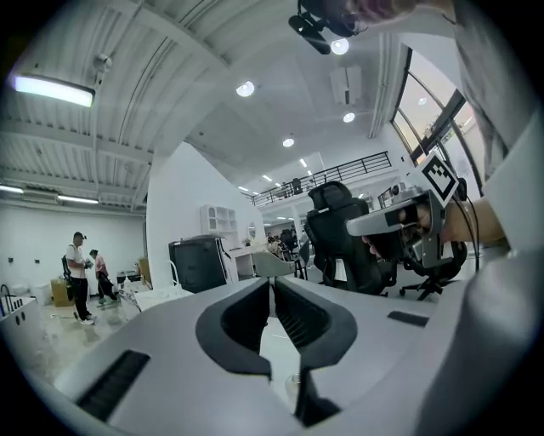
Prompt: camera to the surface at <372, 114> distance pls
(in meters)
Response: 3.89 m

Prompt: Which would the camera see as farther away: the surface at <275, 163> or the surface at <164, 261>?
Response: The surface at <275, 163>

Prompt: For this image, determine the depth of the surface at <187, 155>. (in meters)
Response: 2.73 m

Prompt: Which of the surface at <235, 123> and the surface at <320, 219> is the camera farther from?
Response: The surface at <235, 123>

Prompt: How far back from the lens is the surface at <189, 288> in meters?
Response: 1.25 m

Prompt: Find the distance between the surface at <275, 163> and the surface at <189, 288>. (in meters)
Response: 7.20 m

